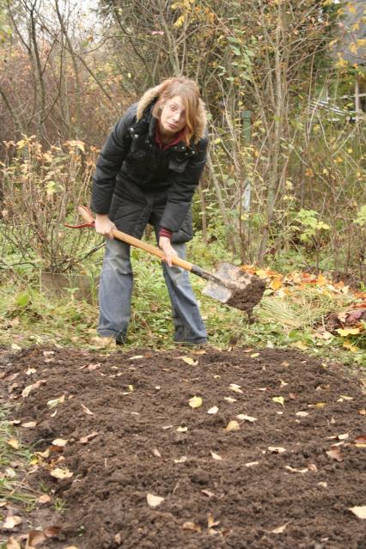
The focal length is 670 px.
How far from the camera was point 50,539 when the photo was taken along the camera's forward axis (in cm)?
243

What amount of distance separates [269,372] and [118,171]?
5.62ft

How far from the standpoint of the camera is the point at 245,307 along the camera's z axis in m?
4.85

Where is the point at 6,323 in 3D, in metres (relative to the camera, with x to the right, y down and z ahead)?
(-1.35, 0.38, 5.14)

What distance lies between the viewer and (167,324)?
5430 millimetres

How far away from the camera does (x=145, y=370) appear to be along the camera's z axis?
13.1 feet

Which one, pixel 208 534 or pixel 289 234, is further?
pixel 289 234

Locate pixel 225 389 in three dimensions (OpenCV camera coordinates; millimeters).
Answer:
(235, 637, 3707)

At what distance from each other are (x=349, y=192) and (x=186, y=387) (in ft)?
19.4

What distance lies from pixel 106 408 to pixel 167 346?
1.65 m

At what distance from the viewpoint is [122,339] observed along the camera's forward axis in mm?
4883

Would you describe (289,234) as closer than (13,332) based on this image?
No

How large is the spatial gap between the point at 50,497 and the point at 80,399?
78 centimetres

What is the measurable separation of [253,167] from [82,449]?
5971mm

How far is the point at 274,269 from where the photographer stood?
8320mm

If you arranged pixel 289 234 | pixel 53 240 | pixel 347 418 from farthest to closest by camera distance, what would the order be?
pixel 289 234
pixel 53 240
pixel 347 418

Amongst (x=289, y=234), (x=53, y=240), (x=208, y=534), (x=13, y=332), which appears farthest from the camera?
(x=289, y=234)

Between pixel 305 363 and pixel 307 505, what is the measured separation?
6.19 ft

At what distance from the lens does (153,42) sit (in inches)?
353

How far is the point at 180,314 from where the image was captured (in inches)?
190

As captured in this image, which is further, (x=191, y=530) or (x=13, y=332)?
(x=13, y=332)

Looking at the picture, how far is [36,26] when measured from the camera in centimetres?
1042

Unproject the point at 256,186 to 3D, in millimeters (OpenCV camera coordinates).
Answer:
(880, -1050, 8031)
